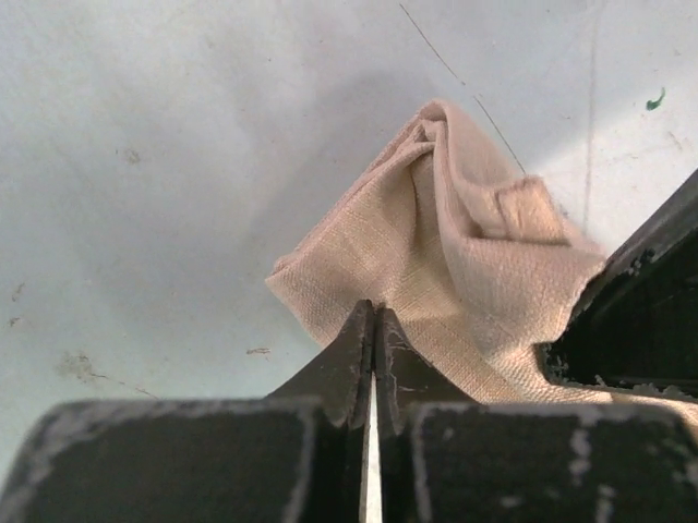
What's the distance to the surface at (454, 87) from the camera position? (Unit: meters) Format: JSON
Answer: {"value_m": 0.176}
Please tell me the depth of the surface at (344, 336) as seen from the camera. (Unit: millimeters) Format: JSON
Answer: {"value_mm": 117}
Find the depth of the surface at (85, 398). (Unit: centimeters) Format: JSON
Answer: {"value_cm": 15.6}
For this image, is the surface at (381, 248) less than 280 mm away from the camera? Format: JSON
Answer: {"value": true}
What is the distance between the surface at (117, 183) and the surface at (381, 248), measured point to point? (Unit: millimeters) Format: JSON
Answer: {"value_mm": 90}
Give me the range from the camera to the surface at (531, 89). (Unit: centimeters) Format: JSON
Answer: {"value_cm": 18.0}
